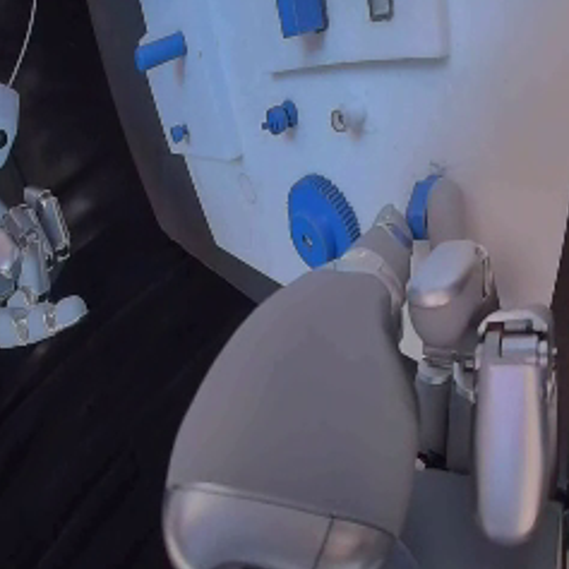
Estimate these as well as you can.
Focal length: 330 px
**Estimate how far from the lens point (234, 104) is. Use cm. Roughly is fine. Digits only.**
24

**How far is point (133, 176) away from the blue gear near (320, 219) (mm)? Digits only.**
1187

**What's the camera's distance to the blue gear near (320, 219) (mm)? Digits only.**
199

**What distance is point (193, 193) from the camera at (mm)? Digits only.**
420

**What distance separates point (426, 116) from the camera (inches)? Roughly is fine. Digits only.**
5

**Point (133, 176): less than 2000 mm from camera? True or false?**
True.

